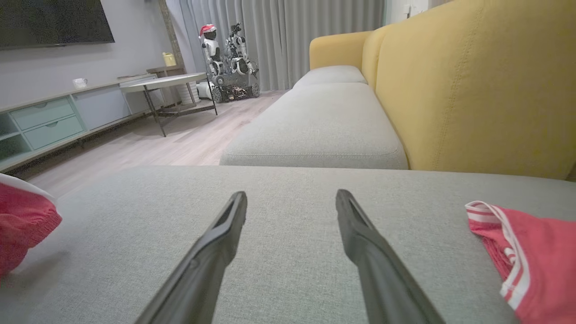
### From the yellow backrest at (472, 80), how far is the spot at (265, 146)? Give it in metres. Format: JSON
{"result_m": 0.50}

### Report the depth value at the yellow backrest at (472, 80). Give it in metres. Format: JSON
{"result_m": 0.40}

### Estimate the camera's range to the spot at (145, 42). Give it in metres. Format: JSON
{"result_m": 2.80}

